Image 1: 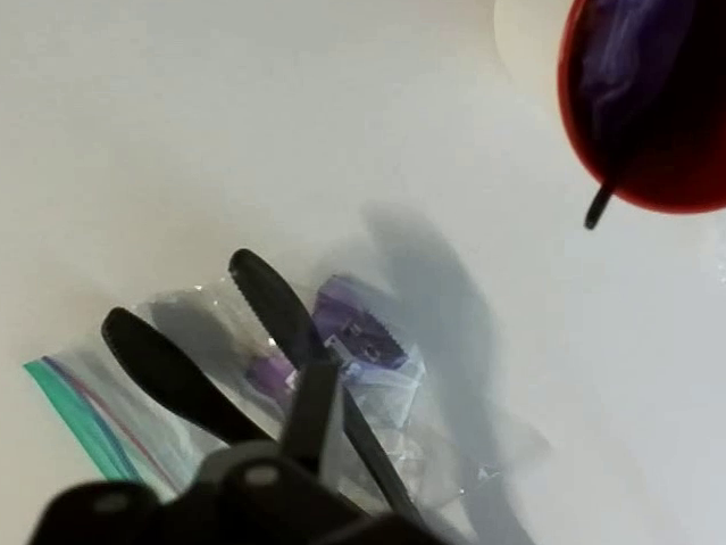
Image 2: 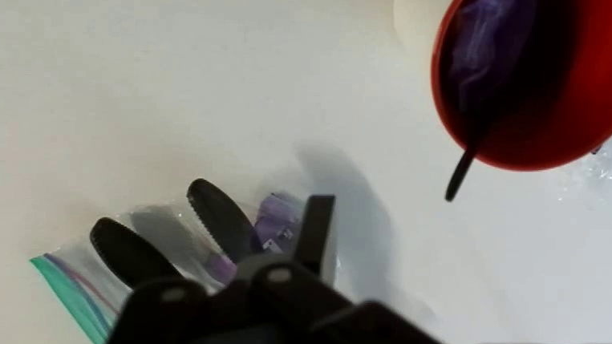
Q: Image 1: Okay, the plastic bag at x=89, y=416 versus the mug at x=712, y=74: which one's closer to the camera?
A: mug
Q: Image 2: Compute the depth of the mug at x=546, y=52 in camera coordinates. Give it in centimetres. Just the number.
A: 26.2
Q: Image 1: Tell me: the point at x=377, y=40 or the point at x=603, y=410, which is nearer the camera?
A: point at x=377, y=40
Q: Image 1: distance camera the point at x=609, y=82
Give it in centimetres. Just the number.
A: 25.7
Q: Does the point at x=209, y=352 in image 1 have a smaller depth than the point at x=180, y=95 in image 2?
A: no
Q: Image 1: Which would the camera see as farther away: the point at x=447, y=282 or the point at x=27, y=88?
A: point at x=447, y=282
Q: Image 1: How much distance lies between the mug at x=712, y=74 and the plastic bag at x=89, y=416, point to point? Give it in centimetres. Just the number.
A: 28.4
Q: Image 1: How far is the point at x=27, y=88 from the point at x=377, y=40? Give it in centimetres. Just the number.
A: 13.0
